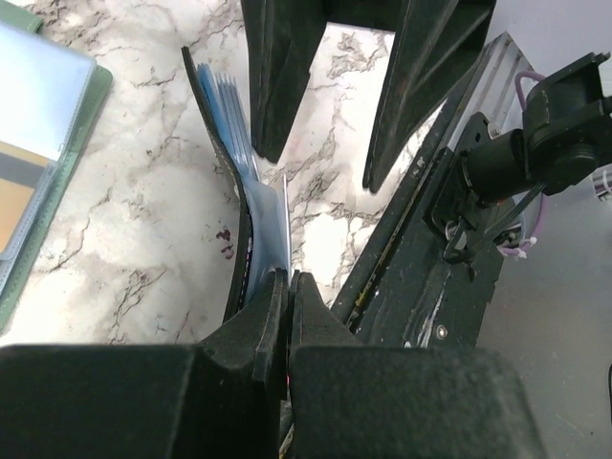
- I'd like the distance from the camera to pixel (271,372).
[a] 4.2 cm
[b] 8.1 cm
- b
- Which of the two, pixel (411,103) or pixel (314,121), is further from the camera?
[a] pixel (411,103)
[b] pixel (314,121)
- b
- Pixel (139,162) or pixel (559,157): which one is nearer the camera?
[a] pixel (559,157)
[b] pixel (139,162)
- b
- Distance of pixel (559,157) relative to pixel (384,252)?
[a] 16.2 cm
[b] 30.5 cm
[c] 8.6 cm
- a
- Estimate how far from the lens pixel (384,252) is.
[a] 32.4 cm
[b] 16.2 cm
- a
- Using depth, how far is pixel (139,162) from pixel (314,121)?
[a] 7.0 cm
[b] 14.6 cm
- b
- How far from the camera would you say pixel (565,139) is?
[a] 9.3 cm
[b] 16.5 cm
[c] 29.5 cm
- c
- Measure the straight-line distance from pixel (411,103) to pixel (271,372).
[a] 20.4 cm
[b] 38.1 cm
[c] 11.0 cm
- c
